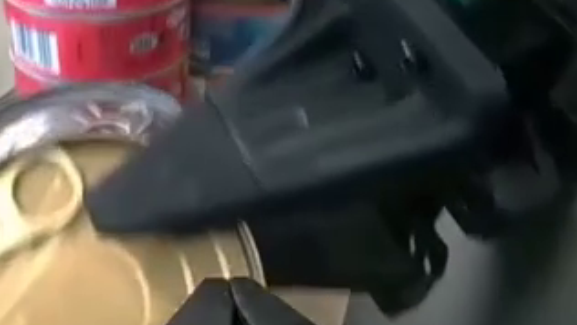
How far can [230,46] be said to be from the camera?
0.977ft

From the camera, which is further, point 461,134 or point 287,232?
point 287,232

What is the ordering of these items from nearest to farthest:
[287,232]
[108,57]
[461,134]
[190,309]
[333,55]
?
[190,309] < [461,134] < [333,55] < [287,232] < [108,57]

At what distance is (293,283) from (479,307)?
32.9 cm

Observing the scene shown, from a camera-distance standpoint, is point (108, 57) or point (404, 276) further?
point (108, 57)

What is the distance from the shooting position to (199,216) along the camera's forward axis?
0.12 m

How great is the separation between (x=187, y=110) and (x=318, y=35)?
0.106 feet

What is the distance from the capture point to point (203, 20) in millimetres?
290

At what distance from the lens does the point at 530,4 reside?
0.412ft

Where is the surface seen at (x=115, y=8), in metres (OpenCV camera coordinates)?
(-0.068, -0.061, 0.229)

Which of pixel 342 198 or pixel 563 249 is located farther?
pixel 563 249

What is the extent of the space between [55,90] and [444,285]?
1.108 feet

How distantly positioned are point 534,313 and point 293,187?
390mm

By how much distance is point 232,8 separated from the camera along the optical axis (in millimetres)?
287

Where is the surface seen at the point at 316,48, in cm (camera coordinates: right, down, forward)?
(0.5, -2.4, 13.3)

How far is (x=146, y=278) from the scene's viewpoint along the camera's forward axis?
0.13m

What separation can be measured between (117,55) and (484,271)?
35.2 cm

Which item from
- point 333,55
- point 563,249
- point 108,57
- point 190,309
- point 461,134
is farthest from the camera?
point 563,249

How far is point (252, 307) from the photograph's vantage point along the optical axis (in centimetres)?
8.9

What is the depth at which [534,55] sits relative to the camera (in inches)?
4.99

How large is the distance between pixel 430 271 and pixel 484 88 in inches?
3.90

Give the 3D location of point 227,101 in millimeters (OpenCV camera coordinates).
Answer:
(-14, -13, 129)

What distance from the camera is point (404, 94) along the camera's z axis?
0.411 feet
